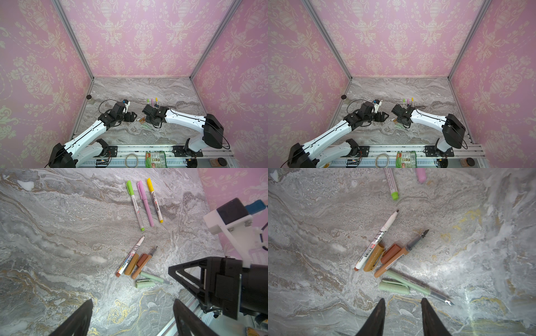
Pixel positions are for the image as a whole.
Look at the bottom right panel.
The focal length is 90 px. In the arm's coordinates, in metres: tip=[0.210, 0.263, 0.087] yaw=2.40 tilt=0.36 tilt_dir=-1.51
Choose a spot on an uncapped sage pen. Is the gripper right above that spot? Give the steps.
Uncapped sage pen: pixel (410, 282)
Going straight down, the gripper lands at: (412, 271)
Gap right in the picture ≈ -0.003 m
Gap up in the picture ≈ -0.018 m
Picture right, in the arm's axes = (cos(yaw), sin(yaw)) = (cos(2.40), sin(2.40)) = (-0.737, 0.675)
Picture up, in the arm's axes = (-sin(yaw), cos(yaw)) = (-0.675, -0.737)
Move = gap right × picture right + gap up × picture up = -0.003 × (-0.737, 0.675) + (-0.018) × (-0.675, -0.737) = (0.014, 0.011) m
New position = tip + move = (0.210, 0.263) + (0.014, 0.011) = (0.224, 0.274) m
Distance to move = √(0.014² + 0.011²) = 0.018 m
Lined up (within 0.02 m)? 0.018 < 0.02, so yes
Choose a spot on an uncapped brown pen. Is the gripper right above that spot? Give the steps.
Uncapped brown pen: pixel (391, 262)
Going straight down, the gripper lands at: (412, 271)
Gap right in the picture ≈ -0.035 m
Gap up in the picture ≈ 0.017 m
Picture right, in the arm's axes = (cos(yaw), sin(yaw)) = (cos(2.40), sin(2.40)) = (-0.737, 0.675)
Picture up, in the arm's axes = (-sin(yaw), cos(yaw)) = (-0.675, -0.737)
Move = gap right × picture right + gap up × picture up = -0.035 × (-0.737, 0.675) + 0.017 × (-0.675, -0.737) = (0.014, -0.036) m
New position = tip + move = (0.210, 0.263) + (0.014, -0.036) = (0.224, 0.227) m
Distance to move = √(0.014² + (-0.036)²) = 0.039 m
Lined up (within 0.02 m)? 0.039 ≥ 0.02, so no
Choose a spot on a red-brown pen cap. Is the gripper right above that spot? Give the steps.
Red-brown pen cap: pixel (390, 253)
Going straight down, the gripper lands at: (412, 271)
Gap right in the picture ≈ -0.036 m
Gap up in the picture ≈ 0.029 m
Picture right, in the arm's axes = (cos(yaw), sin(yaw)) = (cos(2.40), sin(2.40)) = (-0.737, 0.675)
Picture up, in the arm's axes = (-sin(yaw), cos(yaw)) = (-0.675, -0.737)
Move = gap right × picture right + gap up × picture up = -0.036 × (-0.737, 0.675) + 0.029 × (-0.675, -0.737) = (0.007, -0.046) m
New position = tip + move = (0.210, 0.263) + (0.007, -0.046) = (0.217, 0.217) m
Distance to move = √(0.007² + (-0.046)²) = 0.047 m
Lined up (within 0.02 m)? 0.047 ≥ 0.02, so no
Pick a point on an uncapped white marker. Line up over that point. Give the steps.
Uncapped white marker: pixel (375, 241)
Going straight down, the gripper lands at: (412, 271)
Gap right in the picture ≈ -0.061 m
Gap up in the picture ≈ 0.049 m
Picture right, in the arm's axes = (cos(yaw), sin(yaw)) = (cos(2.40), sin(2.40)) = (-0.737, 0.675)
Picture up, in the arm's axes = (-sin(yaw), cos(yaw)) = (-0.675, -0.737)
Move = gap right × picture right + gap up × picture up = -0.061 × (-0.737, 0.675) + 0.049 × (-0.675, -0.737) = (0.012, -0.077) m
New position = tip + move = (0.210, 0.263) + (0.012, -0.077) = (0.222, 0.186) m
Distance to move = √(0.012² + (-0.077)²) = 0.078 m
Lined up already (within 0.02 m)? 0.078 ≥ 0.02, so no
